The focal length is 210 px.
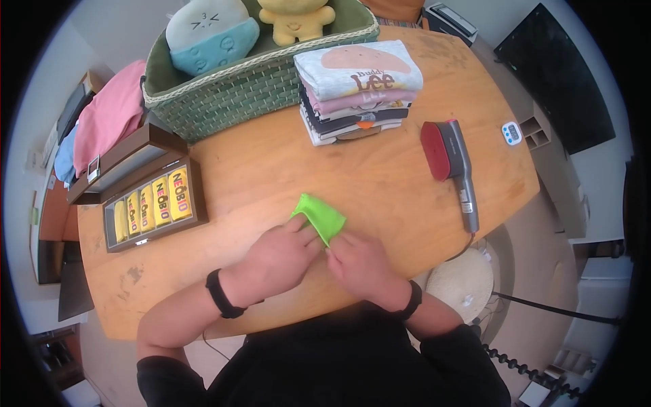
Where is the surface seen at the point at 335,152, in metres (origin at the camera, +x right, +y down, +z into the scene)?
(0.022, -0.106, 0.383)

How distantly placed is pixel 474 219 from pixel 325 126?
0.359 m

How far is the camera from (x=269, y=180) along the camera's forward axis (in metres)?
0.373

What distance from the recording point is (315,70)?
0.725 feet

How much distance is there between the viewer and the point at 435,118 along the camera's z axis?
41.7cm

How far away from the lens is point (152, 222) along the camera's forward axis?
30.0cm

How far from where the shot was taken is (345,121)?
1.035 ft

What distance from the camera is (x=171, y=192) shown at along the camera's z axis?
1.004ft

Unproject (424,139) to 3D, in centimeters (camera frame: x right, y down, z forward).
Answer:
(21.2, -14.4, 38.2)

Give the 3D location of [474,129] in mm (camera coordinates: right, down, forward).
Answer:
(418, -219, 431)

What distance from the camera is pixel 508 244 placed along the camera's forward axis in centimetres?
123.6

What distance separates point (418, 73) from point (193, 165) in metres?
0.416

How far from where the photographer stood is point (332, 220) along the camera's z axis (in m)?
0.329

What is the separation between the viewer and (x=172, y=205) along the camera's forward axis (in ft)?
0.996

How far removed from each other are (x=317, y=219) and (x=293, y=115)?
21.9cm
